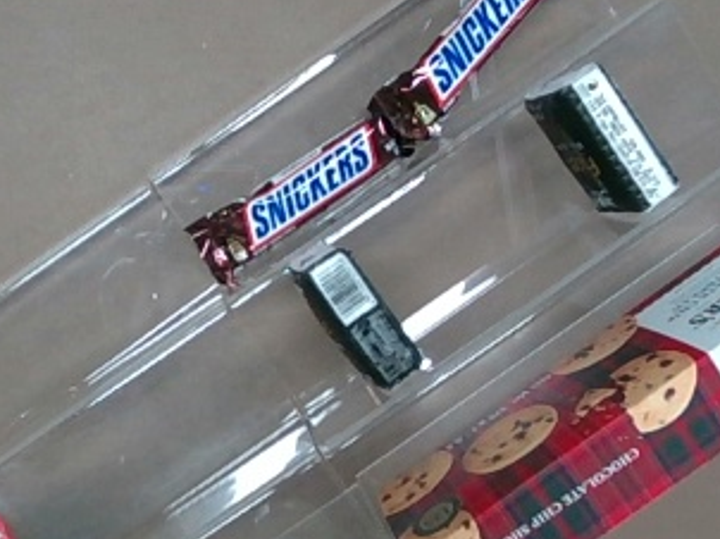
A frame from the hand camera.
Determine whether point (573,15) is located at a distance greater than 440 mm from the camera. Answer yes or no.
Yes.

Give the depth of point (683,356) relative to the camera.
389 mm.

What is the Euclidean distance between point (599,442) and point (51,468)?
348 mm.

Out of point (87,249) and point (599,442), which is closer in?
Point (599,442).

